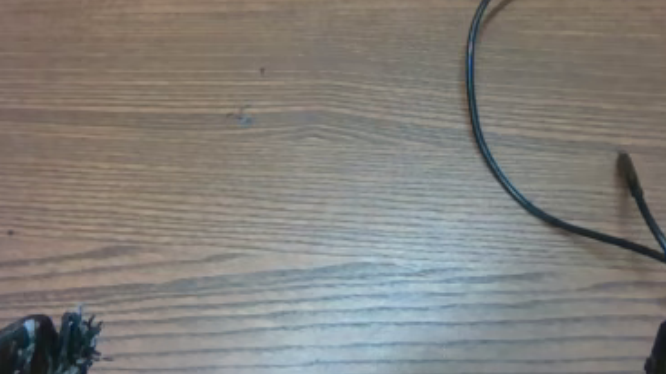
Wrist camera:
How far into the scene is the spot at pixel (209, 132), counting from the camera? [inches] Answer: The spot at pixel (209, 132) lies at roughly 16.2 in from the camera.
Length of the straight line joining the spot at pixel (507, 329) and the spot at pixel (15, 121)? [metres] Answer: A string stretched from the spot at pixel (507, 329) to the spot at pixel (15, 121) would measure 0.365 m.
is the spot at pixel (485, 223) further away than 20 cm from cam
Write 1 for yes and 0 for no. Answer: 1
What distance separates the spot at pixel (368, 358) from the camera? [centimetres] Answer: The camera is separated from the spot at pixel (368, 358) by 35.8 cm.
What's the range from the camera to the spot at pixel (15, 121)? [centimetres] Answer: In camera coordinates, the spot at pixel (15, 121) has a depth of 43.0 cm.
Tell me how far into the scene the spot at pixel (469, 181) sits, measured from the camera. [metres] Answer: In camera coordinates, the spot at pixel (469, 181) has a depth of 0.380 m.
